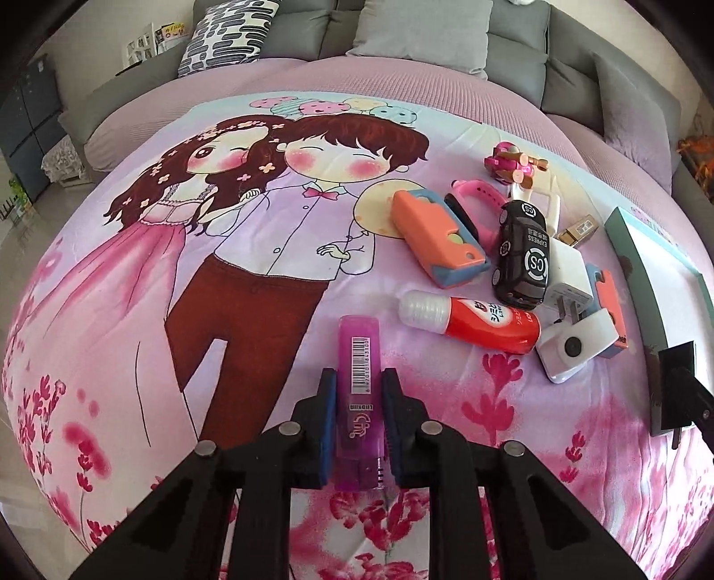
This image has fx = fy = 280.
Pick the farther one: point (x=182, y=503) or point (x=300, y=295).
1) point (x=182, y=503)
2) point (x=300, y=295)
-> 2
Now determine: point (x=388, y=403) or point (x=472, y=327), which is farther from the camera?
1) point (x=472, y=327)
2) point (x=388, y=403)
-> 1
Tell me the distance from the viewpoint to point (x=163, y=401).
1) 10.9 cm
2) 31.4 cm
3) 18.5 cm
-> 1
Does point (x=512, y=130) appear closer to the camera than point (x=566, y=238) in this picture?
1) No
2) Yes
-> 1
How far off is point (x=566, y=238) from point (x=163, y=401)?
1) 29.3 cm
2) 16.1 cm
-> 1
